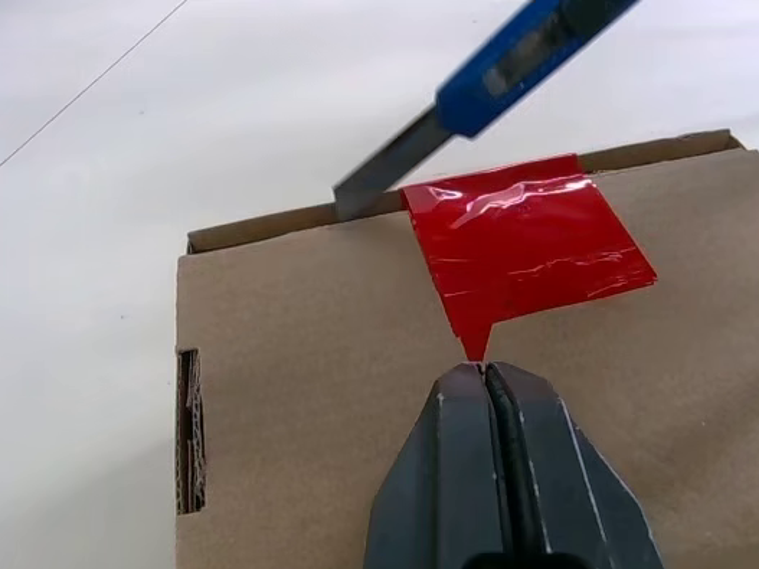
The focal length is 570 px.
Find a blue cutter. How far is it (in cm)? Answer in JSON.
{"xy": [550, 29], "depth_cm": 11.2}
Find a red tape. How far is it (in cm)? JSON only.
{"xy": [524, 238], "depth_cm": 13.0}
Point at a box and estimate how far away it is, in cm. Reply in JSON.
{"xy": [736, 385], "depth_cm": 10.4}
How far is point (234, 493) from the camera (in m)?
0.10
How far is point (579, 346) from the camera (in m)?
0.11
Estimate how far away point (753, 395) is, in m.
0.10
